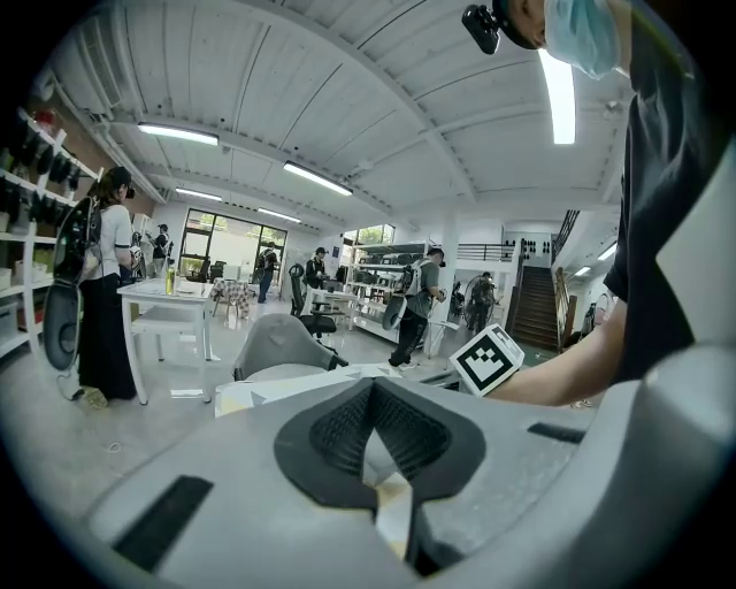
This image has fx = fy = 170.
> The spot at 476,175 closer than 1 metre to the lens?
no
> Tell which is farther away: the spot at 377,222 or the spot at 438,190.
the spot at 377,222
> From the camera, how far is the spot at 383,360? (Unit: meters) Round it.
2.4 metres
